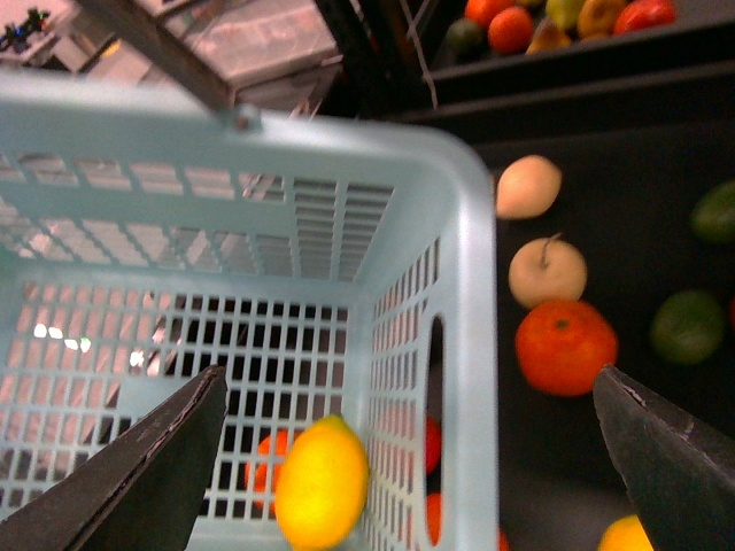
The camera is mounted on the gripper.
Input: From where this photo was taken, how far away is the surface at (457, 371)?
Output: 20.5cm
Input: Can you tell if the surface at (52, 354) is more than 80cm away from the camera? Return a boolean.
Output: false
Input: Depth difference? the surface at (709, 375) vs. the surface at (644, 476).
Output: 33.8cm
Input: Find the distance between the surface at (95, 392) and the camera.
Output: 36.6cm
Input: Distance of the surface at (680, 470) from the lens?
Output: 7.5cm
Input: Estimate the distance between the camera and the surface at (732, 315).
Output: 42.8cm
